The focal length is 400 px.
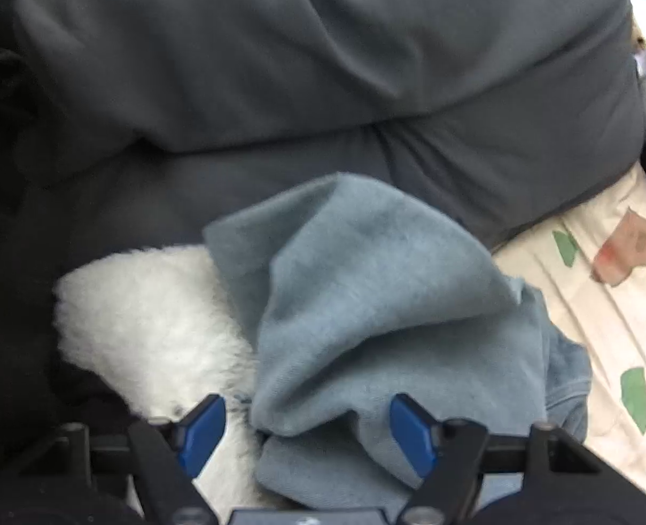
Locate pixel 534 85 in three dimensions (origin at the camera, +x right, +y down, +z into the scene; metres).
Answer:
(0.207, -0.178, 0.319)

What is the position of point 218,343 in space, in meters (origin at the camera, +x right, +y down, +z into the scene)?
(-0.055, 0.042, 0.198)

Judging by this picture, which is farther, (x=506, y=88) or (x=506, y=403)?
(x=506, y=88)

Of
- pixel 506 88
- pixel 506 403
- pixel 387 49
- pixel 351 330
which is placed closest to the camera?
pixel 351 330

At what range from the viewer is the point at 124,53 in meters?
0.185

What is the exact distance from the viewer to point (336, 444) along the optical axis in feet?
0.539

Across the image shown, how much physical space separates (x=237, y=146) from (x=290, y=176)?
4.4cm

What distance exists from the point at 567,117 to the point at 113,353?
18.40 inches

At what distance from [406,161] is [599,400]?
0.305 metres

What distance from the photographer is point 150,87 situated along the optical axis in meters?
0.208

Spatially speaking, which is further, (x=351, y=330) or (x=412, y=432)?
(x=351, y=330)

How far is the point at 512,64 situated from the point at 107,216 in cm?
35.3

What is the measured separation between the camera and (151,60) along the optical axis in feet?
0.647

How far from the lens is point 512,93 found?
317 millimetres

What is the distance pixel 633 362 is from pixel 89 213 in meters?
0.535

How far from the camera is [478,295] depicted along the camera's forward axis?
0.519ft

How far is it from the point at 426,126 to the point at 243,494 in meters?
0.297

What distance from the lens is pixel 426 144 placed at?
12.61 inches

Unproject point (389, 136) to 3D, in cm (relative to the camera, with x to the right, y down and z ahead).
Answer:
(5.6, -10.6, 31.5)

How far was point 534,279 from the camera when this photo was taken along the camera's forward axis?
41.6cm

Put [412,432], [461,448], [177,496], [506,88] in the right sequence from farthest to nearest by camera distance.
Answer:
[506,88], [412,432], [461,448], [177,496]

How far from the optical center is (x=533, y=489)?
5.8 cm

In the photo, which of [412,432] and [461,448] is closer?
[461,448]
